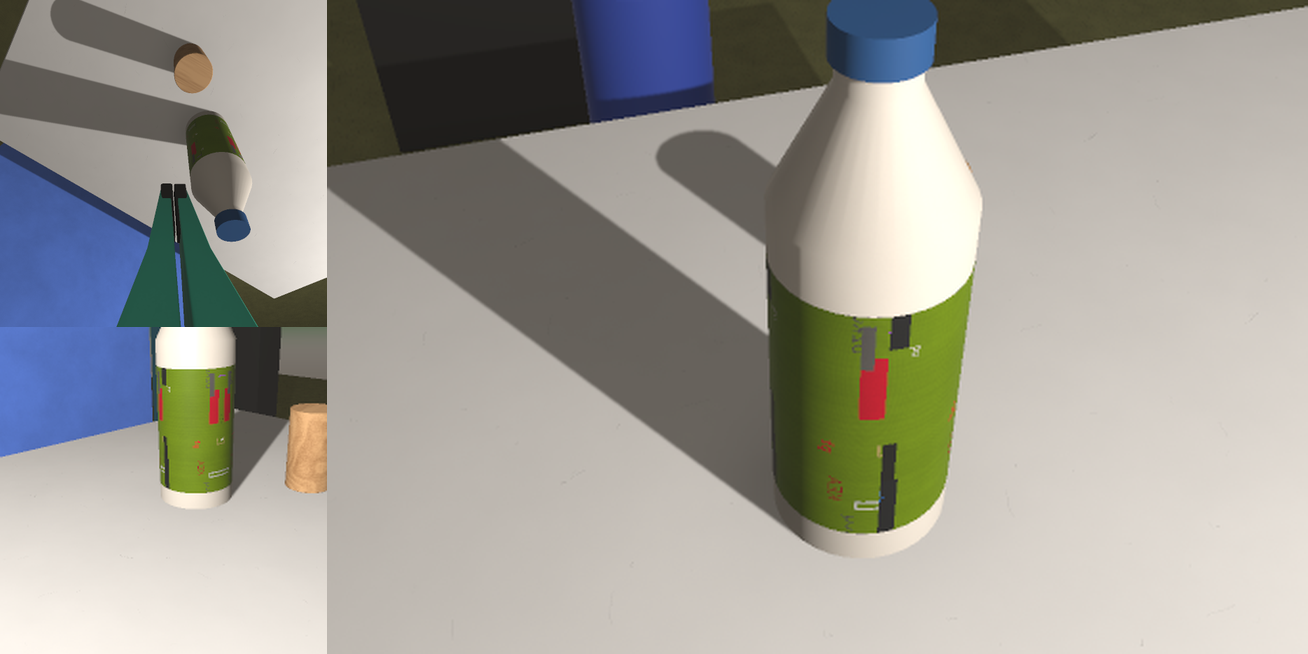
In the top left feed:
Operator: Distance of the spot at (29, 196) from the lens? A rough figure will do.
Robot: 23 inches or so.
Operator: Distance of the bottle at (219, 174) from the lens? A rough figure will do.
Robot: 9 inches or so.
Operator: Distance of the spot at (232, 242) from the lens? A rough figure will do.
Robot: 21 inches or so.
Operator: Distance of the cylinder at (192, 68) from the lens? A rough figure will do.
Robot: 10 inches or so.
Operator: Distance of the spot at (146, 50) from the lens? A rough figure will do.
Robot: 12 inches or so.
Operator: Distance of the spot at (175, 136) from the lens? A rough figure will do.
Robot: 15 inches or so.
